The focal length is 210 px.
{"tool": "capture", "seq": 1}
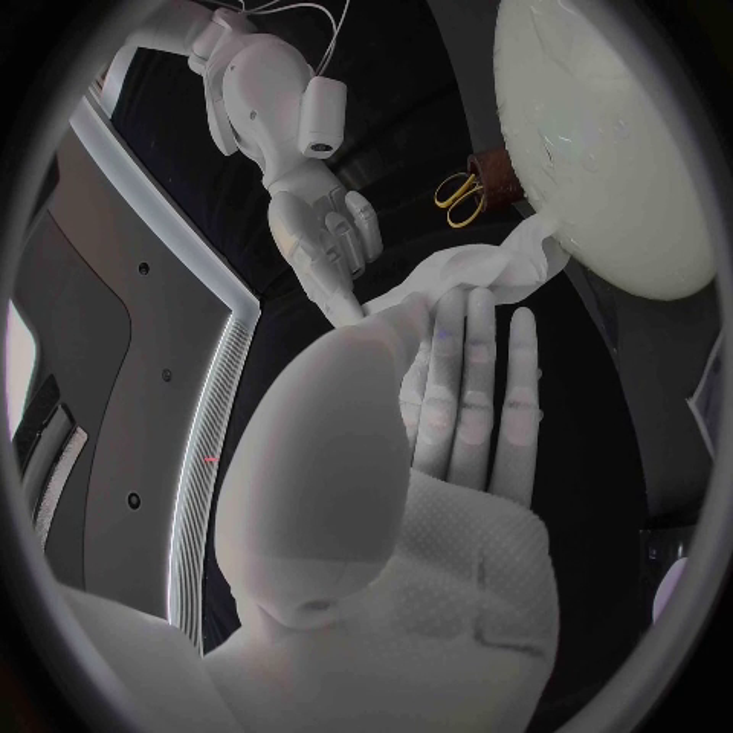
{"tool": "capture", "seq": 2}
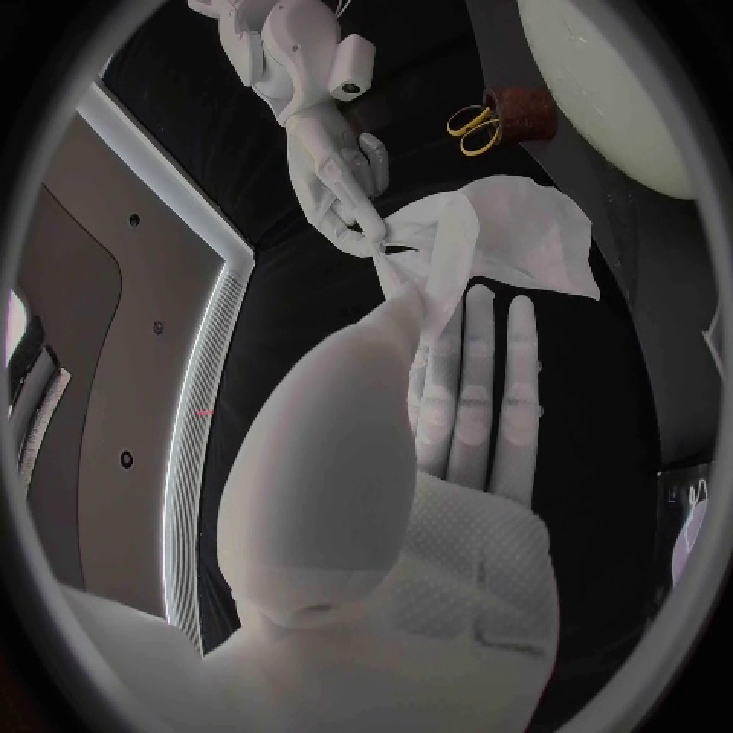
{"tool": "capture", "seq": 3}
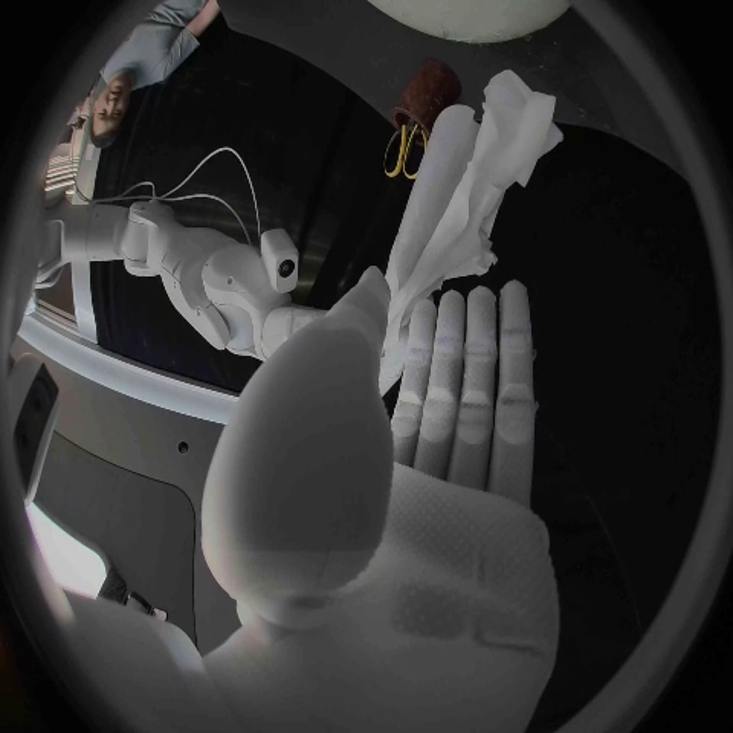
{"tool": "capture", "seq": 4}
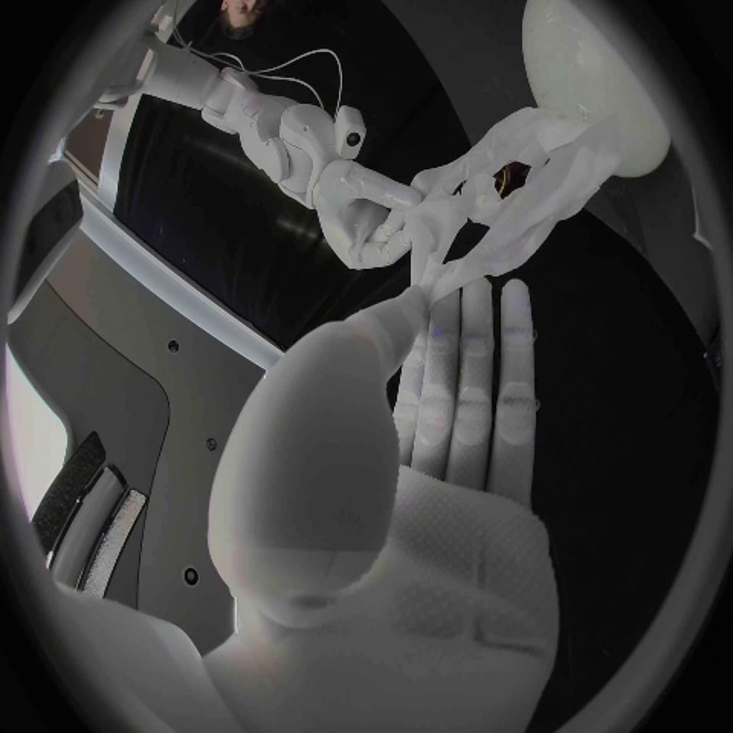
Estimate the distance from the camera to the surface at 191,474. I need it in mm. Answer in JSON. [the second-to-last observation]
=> {"estimate_mm": 906}
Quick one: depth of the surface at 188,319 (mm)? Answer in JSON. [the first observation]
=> {"estimate_mm": 1020}
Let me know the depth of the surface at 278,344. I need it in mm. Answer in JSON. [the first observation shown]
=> {"estimate_mm": 1160}
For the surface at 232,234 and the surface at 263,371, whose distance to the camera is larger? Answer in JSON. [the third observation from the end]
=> {"estimate": "surface at 232,234"}
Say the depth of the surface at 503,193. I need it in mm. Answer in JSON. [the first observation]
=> {"estimate_mm": 243}
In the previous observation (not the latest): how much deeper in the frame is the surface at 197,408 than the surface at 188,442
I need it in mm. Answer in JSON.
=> {"estimate_mm": 165}
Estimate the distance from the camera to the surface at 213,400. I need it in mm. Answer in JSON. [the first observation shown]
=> {"estimate_mm": 1126}
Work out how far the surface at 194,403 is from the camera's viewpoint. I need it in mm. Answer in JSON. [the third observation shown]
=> {"estimate_mm": 1161}
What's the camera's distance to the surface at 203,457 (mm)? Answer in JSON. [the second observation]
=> {"estimate_mm": 1004}
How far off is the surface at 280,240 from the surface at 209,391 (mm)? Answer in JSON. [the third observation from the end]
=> {"estimate_mm": 920}
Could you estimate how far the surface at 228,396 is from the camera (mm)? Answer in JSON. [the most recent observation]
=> {"estimate_mm": 1153}
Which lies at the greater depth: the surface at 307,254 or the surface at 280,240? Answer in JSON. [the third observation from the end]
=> {"estimate": "surface at 280,240"}
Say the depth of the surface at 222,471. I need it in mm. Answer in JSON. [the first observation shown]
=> {"estimate_mm": 1019}
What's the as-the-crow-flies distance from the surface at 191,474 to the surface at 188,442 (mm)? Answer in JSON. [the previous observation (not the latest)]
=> {"estimate_mm": 182}
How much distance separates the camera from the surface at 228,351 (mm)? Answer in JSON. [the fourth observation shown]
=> {"estimate_mm": 1236}
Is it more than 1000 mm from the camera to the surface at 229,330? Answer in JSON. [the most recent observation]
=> {"estimate": true}
